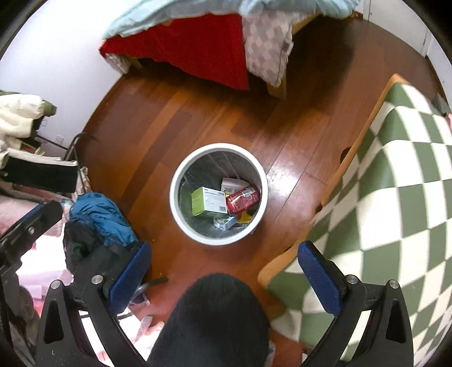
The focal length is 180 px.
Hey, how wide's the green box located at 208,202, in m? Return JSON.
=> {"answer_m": 0.098}
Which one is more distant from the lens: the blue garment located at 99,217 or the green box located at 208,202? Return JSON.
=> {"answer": "blue garment"}
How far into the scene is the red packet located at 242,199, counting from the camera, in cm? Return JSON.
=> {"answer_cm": 51.1}
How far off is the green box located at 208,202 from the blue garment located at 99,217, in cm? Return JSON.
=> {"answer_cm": 54.9}
